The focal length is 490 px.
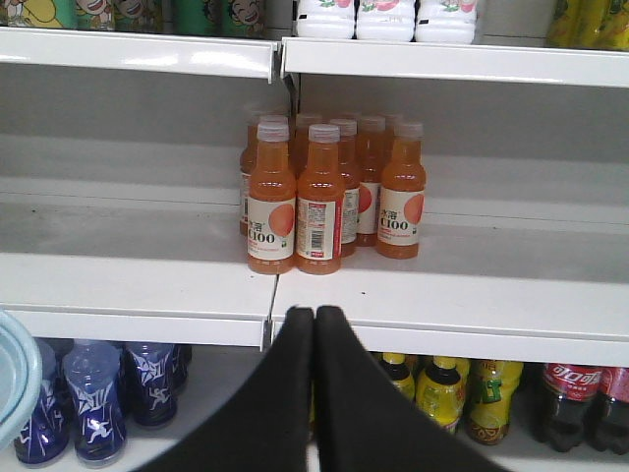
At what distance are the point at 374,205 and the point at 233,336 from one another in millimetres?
298

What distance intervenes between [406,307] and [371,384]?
20.47 inches

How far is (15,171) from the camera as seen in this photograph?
84.9 centimetres

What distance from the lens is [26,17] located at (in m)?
0.473

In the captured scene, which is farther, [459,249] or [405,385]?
[459,249]

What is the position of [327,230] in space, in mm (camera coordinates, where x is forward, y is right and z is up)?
(634, 21, -12)

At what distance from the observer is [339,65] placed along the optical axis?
44.2cm

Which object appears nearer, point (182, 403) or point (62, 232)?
point (62, 232)

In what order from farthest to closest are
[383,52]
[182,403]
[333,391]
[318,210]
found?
[182,403]
[318,210]
[383,52]
[333,391]

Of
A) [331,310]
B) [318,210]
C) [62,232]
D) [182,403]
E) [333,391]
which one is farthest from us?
[182,403]

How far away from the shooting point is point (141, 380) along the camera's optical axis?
0.746 m

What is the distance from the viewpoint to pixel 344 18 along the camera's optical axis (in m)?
0.517

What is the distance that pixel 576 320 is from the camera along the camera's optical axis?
1.894 ft

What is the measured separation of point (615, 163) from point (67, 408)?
0.945 metres

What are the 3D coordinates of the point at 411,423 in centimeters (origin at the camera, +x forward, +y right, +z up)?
(7.0, 1.4, -2.9)

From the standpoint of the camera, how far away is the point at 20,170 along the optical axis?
2.785 ft

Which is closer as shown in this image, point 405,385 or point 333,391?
point 333,391

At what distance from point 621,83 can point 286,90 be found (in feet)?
1.611

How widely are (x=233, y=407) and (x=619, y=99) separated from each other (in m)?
0.893

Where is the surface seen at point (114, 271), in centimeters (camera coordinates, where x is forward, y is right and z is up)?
(64.0, -25.7, -6.6)

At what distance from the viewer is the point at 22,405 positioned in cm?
25.2

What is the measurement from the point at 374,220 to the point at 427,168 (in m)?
0.166

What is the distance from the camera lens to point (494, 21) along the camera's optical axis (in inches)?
29.40
